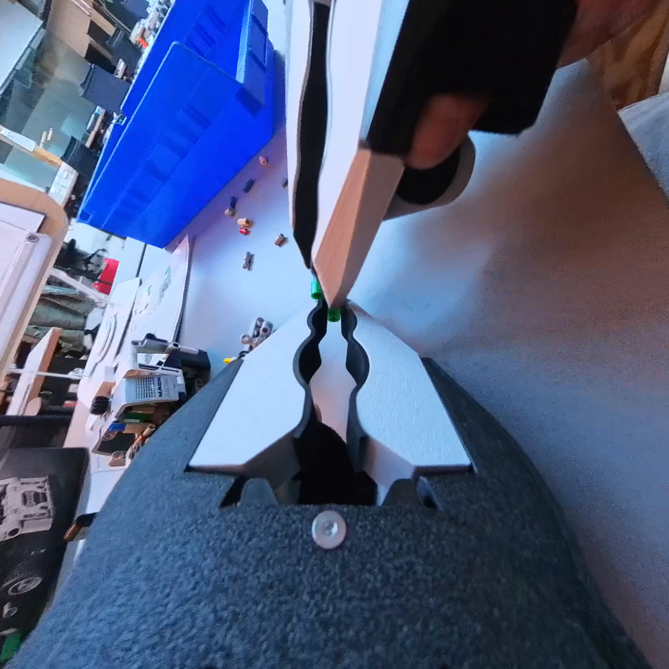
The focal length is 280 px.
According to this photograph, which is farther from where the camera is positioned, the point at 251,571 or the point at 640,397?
the point at 640,397

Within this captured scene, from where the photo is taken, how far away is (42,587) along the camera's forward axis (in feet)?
1.093

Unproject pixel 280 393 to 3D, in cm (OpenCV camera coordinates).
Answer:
(-1.6, 1.7, 8.3)

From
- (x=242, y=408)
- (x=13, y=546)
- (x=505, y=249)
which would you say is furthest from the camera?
(x=13, y=546)

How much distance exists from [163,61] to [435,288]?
0.948 feet

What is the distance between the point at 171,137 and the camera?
0.286 metres

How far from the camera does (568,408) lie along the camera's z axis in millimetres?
95

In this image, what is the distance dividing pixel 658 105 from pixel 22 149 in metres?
7.342

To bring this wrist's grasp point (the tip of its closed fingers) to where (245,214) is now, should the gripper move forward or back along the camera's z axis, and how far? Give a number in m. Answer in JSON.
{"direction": "forward", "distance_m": 0.141}

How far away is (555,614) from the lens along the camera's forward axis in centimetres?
4.1

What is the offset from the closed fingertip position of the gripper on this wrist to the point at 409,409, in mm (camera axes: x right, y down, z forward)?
(21, 35, -75)

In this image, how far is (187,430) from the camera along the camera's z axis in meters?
0.072

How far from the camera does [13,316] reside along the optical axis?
13.74 inches

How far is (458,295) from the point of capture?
0.426 ft

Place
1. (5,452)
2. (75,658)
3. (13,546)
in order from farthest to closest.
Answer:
1. (5,452)
2. (13,546)
3. (75,658)

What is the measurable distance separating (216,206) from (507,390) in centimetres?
37.2

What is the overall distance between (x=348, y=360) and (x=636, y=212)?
11.3cm

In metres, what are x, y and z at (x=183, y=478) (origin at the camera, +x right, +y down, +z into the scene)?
(-0.033, 0.031, 0.061)

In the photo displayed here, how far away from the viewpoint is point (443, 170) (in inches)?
3.87

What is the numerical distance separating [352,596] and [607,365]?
0.343 ft

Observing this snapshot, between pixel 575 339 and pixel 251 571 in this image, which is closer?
pixel 251 571

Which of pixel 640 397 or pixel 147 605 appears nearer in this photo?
pixel 147 605

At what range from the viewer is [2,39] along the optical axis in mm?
4438

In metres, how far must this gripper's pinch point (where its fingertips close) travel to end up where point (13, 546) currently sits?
0.492

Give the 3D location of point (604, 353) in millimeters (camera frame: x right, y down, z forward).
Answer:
(90, 6, 94)

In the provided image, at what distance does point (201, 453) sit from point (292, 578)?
0.035 meters

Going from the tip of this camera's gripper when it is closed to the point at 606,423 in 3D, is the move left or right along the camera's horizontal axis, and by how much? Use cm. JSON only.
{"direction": "right", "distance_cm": 8.6}
